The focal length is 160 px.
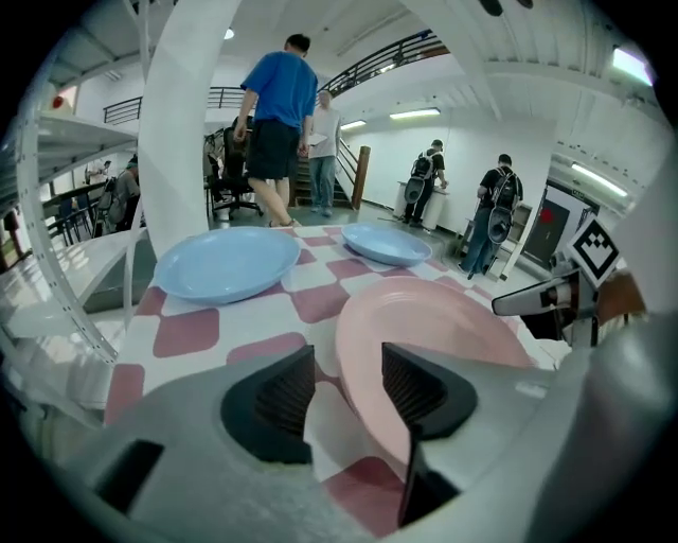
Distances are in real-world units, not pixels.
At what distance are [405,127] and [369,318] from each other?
457.7cm

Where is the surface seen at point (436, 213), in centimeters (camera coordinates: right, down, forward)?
(173.1, -96.3, 259.3)

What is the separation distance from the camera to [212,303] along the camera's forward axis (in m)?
0.16

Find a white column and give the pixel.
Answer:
[175, 128]

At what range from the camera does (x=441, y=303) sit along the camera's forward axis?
231 millimetres

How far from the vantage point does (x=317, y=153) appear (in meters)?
1.89

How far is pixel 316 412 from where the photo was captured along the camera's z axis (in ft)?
0.34

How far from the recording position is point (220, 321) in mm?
156

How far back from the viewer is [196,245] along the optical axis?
0.25 meters

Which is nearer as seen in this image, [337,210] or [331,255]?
[331,255]

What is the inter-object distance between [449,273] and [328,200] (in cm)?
212.8

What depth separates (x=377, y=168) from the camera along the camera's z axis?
154.55 inches

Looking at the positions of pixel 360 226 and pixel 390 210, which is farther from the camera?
pixel 390 210

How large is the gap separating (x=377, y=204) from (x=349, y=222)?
249.9 cm

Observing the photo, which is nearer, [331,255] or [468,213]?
[331,255]

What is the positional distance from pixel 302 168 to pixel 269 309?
3.73 meters

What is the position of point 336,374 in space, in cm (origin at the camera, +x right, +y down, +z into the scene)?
(-0.6, 10.6, 13.8)

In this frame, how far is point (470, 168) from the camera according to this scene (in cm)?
213.9
